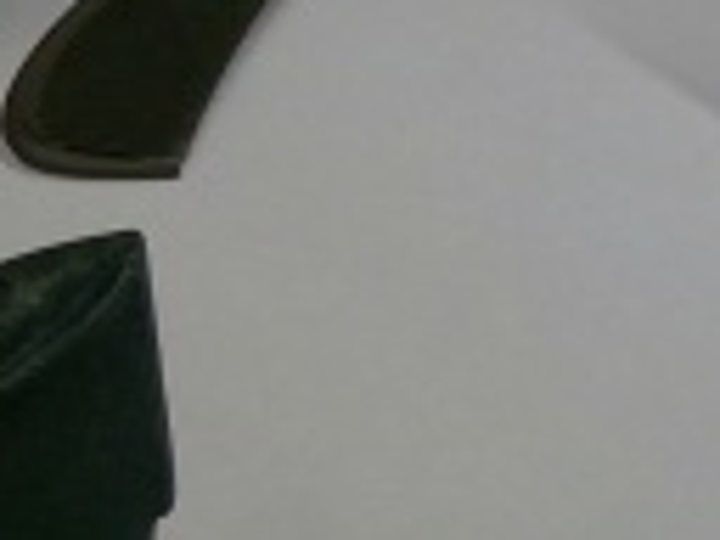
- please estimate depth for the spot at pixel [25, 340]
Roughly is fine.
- 8 centimetres
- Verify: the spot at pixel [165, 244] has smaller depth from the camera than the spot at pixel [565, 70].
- yes
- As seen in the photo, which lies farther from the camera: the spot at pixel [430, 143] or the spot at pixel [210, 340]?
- the spot at pixel [430, 143]
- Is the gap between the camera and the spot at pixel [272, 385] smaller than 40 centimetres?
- yes
